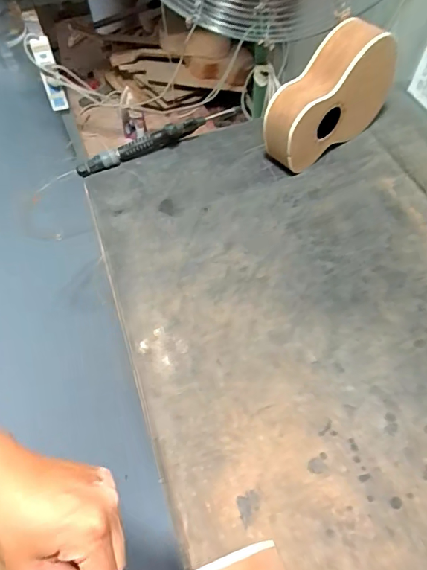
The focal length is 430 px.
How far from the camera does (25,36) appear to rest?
4.227ft

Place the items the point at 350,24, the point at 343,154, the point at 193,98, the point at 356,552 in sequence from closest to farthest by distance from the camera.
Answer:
the point at 356,552
the point at 350,24
the point at 343,154
the point at 193,98

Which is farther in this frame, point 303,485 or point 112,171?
point 112,171

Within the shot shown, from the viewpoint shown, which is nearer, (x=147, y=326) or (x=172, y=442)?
(x=172, y=442)

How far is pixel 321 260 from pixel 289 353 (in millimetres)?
159

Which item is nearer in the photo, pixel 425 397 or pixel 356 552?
pixel 356 552

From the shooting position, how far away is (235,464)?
1.605 ft

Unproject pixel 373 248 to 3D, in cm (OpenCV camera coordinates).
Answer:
(23.8, -5.5, 63.8)

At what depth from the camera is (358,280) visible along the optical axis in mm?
612

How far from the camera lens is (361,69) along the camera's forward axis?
643mm

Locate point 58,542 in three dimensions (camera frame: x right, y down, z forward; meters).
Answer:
(-0.103, 0.171, 0.286)

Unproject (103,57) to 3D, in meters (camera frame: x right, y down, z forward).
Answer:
(-0.529, -1.087, 2.060)

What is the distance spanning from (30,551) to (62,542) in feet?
0.08

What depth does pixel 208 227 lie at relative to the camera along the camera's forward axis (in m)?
0.67

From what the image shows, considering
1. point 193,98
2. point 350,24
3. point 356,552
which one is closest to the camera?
point 356,552

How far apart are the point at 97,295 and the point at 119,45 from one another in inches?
42.62

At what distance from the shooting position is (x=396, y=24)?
97.0cm

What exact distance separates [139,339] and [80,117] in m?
1.58

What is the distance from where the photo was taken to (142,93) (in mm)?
1885

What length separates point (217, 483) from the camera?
47.8 cm

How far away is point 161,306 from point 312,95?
390 mm

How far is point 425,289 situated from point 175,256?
0.36m

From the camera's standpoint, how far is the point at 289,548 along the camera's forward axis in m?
0.45
